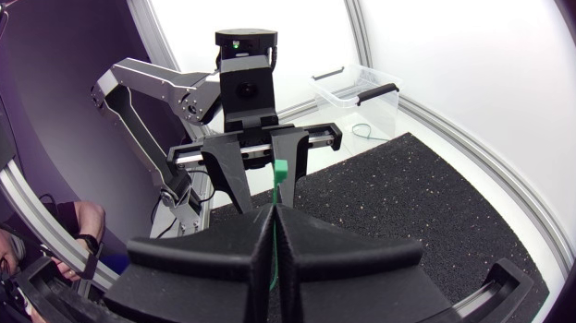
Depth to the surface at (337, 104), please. The camera is 43.4 cm from the surface at (337, 104).
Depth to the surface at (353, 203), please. The camera is 41.4 cm from the surface at (353, 203).
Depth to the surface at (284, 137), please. The camera is 17.0 cm from the surface at (284, 137).
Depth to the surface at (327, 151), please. The camera is 59.3 cm from the surface at (327, 151).
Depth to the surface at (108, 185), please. The camera is 118.4 cm from the surface at (108, 185).
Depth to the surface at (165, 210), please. The camera is 58.4 cm from the surface at (165, 210).
